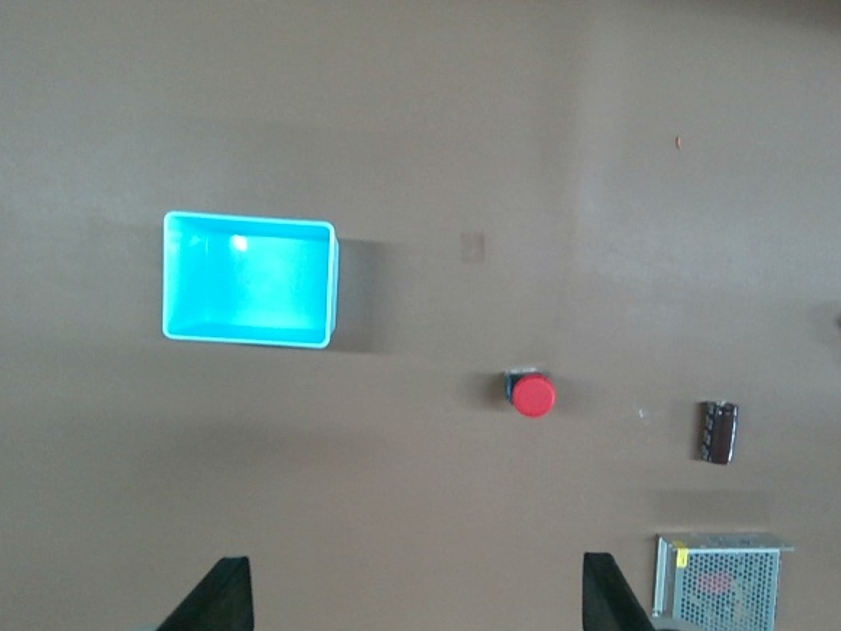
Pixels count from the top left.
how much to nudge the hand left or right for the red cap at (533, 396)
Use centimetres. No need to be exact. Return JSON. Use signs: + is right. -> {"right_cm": 8}
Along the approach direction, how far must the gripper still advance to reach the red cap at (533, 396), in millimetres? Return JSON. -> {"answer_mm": 342}
